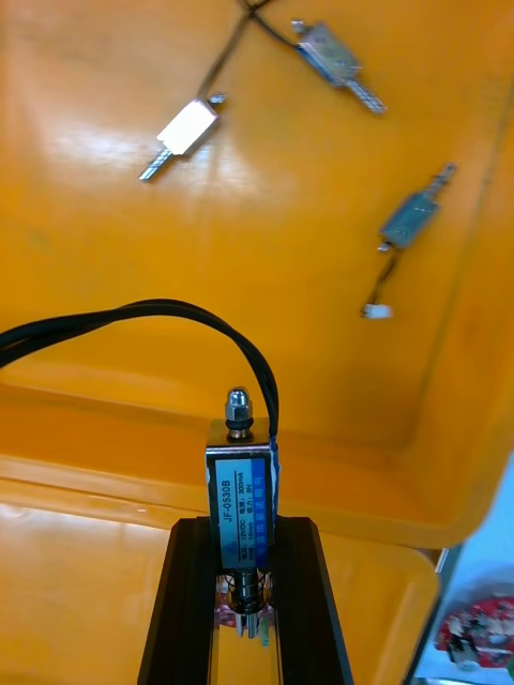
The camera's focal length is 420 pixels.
How far would I have to move to get from pixel 217,97 to pixel 194,476 in a straight line in centimeters? Format: JSON
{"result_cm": 20.4}

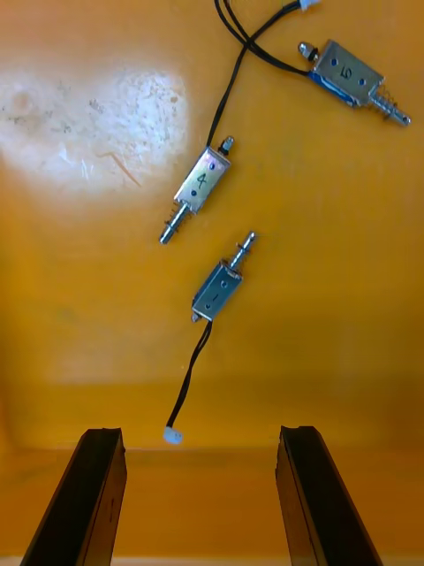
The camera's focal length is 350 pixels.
How far would I have to move to get from pixel 199,202 to pixel 257,314 in a straight line in centimeters? Format: JSON
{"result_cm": 7.4}

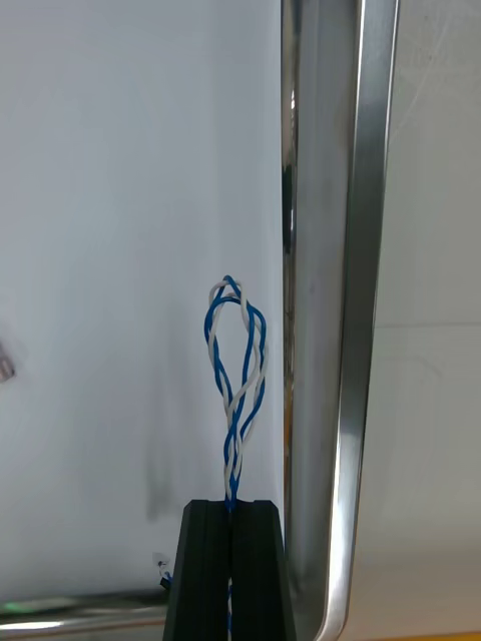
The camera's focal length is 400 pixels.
How far would I have to move to get from pixel 430,388 to pixel 398,245 in a straight line in centimeters? Format: JSON
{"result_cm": 6.7}

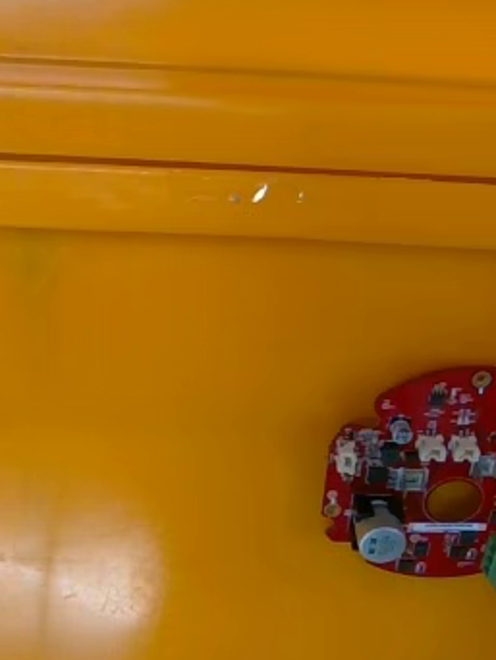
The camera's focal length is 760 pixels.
How far would I have to move to get from pixel 157,394 to pixel 137,276 in a straight line in centimeters? Format: JSON
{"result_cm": 4.2}

